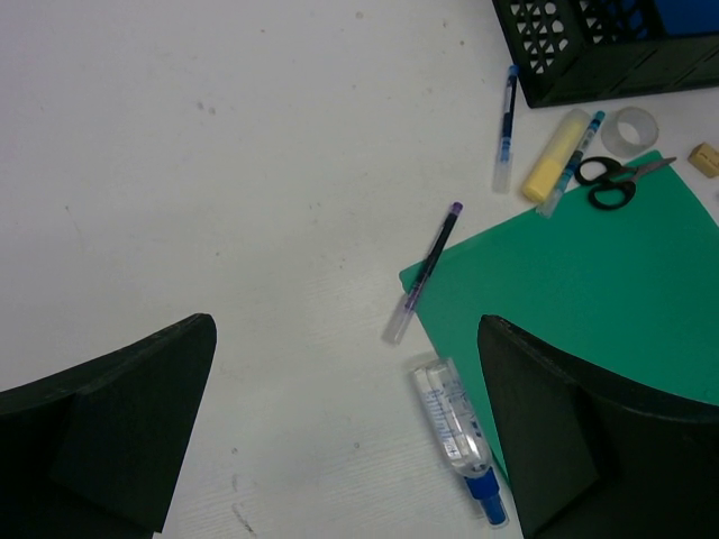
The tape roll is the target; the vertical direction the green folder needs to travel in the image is up.
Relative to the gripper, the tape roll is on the right.
